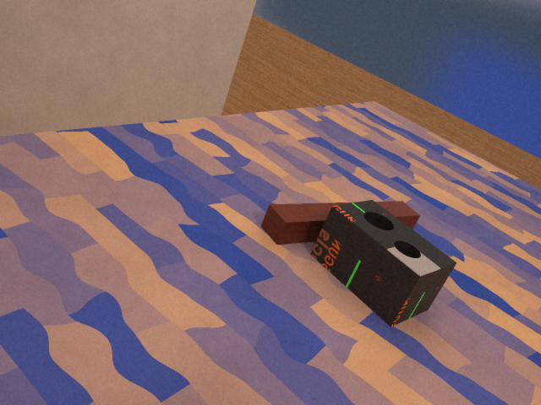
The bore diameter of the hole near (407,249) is 17 mm.
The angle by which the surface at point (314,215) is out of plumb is 90°.
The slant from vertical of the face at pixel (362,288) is 0°.
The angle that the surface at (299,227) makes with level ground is 90°.
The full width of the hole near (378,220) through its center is 21 mm.
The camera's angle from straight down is 63°.
